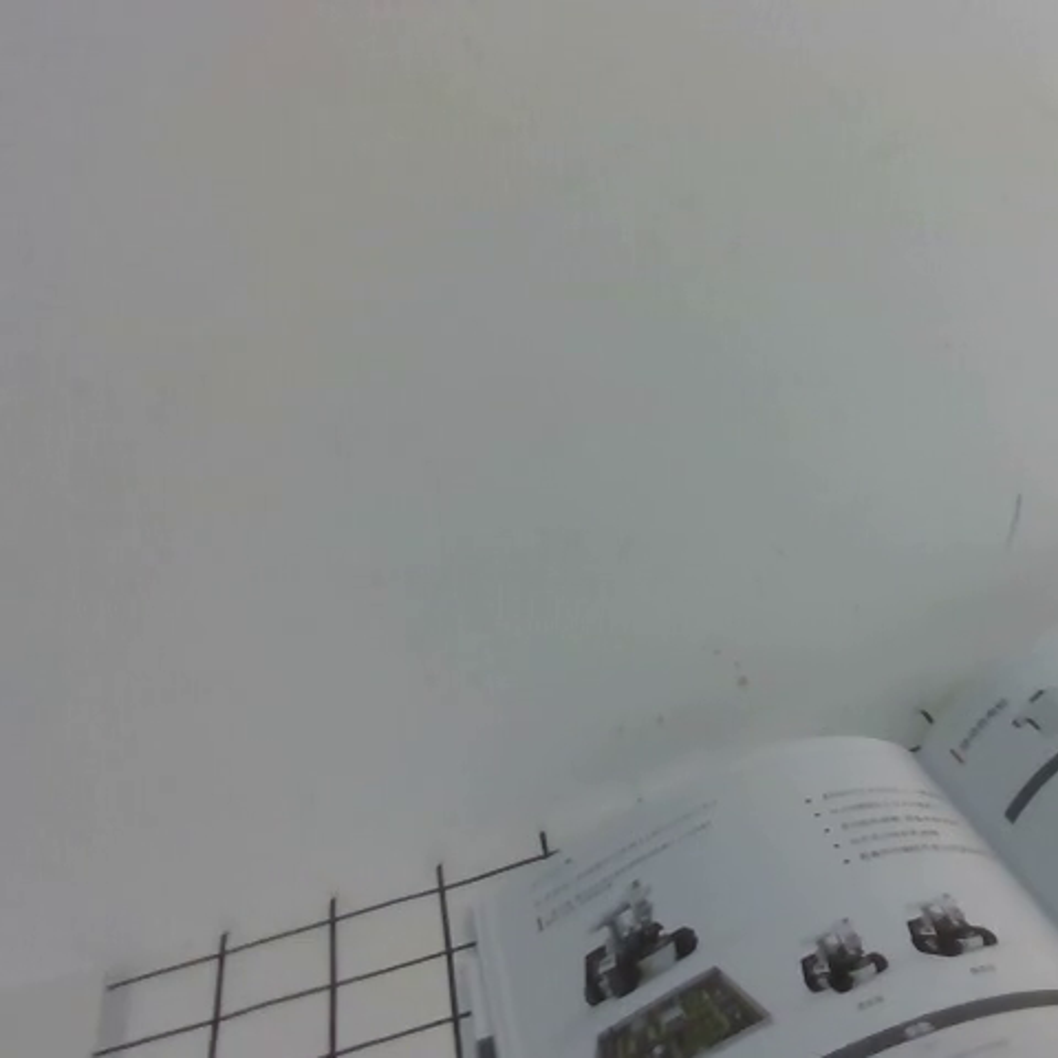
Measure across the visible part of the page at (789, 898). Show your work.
Physical span: about 22.5 cm
Edges: (490, 898), (1028, 898)
Span in the image = 1028 - 490 = 538 px
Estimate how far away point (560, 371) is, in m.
0.51
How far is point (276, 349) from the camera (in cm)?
46.9
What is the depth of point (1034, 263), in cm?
54.7
